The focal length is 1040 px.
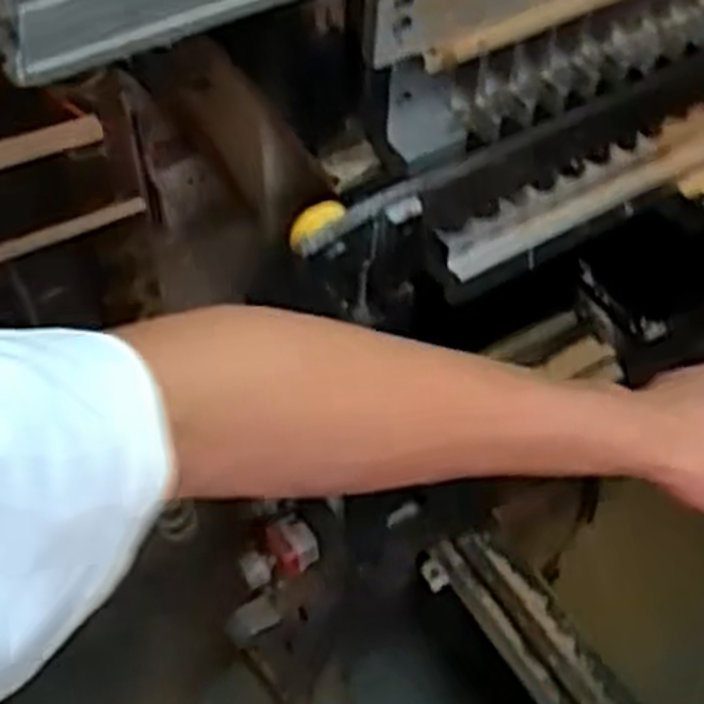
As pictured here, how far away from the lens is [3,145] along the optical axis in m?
0.841

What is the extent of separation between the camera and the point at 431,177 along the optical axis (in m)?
0.763

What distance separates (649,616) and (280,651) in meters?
0.719

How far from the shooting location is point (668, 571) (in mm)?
1801

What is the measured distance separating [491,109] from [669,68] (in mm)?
155

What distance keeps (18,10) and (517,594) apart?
1.005 metres

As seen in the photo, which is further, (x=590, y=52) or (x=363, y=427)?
(x=590, y=52)

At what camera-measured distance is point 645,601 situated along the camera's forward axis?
1.802 m

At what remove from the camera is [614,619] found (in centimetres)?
181.5

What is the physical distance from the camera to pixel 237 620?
1404 millimetres

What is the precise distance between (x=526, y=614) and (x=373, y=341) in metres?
0.939

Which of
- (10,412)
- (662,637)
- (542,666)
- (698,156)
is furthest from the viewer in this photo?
(662,637)

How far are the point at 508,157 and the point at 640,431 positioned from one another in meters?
0.325

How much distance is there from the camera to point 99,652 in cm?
151.0

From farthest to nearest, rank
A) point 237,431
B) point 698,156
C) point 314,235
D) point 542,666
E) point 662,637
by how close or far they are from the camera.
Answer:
point 662,637 > point 542,666 > point 698,156 > point 314,235 > point 237,431

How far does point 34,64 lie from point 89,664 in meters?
1.144

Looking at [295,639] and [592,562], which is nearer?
[295,639]

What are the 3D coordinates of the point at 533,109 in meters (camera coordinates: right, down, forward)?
(0.147, -0.196, 0.832)

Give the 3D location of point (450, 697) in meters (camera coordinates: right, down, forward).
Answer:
(0.141, 0.488, 1.476)

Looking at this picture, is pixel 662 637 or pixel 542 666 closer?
pixel 542 666

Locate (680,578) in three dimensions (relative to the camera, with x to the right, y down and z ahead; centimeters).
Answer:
(57.1, 39.4, 179.1)

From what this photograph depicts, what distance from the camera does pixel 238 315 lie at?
17.35 inches

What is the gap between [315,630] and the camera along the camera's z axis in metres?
1.408
